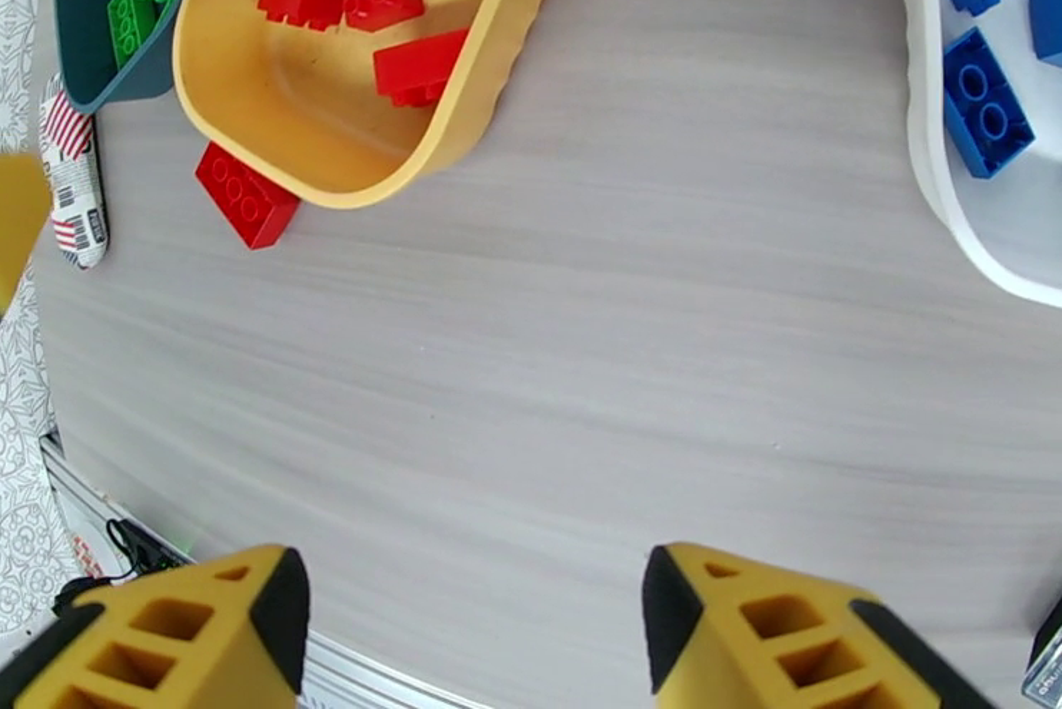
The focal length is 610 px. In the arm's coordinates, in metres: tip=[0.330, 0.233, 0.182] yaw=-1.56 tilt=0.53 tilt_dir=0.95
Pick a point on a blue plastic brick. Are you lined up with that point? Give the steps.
Blue plastic brick: at (968, 96)
Going straight down, the gripper lands at: (669, 334)
Error right in the image ≈ 0.121 m
Error up in the image ≈ 0.101 m
Image right, in the arm's axes = (cos(yaw), sin(yaw)) = (cos(-1.56), sin(-1.56)) = (0.011, -1.000)
Image up, in the arm's axes = (-sin(yaw), cos(yaw)) = (1.000, 0.011)
Move = error right × image right + error up × image up = 0.121 × (0.011, -1.000) + 0.101 × (1.000, 0.011) = (0.102, -0.120) m
Goal = tip + move = (0.330, 0.233) + (0.102, -0.120) = (0.432, 0.113) m
Distance to move = √(0.102² + (-0.120)²) = 0.157 m
Lined up (within 0.02 m)? 0.157 ≥ 0.02, so no
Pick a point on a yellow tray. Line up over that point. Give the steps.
Yellow tray: at (284, 96)
Going straight down, the gripper lands at: (669, 334)
Error right in the image ≈ -0.192 m
Error up in the image ≈ 0.109 m
Image right, in the arm's axes = (cos(yaw), sin(yaw)) = (cos(-1.56), sin(-1.56)) = (0.011, -1.000)
Image up, in the arm's axes = (-sin(yaw), cos(yaw)) = (1.000, 0.011)
Move = error right × image right + error up × image up = -0.192 × (0.011, -1.000) + 0.109 × (1.000, 0.011) = (0.107, 0.193) m
Goal = tip + move = (0.330, 0.233) + (0.107, 0.193) = (0.437, 0.426) m
Distance to move = √(0.107² + 0.193²) = 0.221 m
Lined up before the move (within 0.02 m)? 0.221 ≥ 0.02, so no
